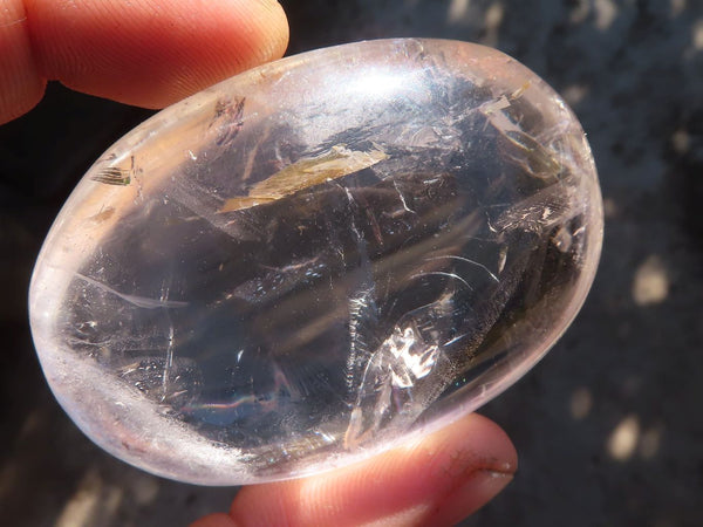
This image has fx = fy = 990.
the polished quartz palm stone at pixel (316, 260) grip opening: 4.4 cm.
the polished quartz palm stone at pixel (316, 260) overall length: 6.4 cm.
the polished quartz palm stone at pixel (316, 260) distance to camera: 10.7 cm.
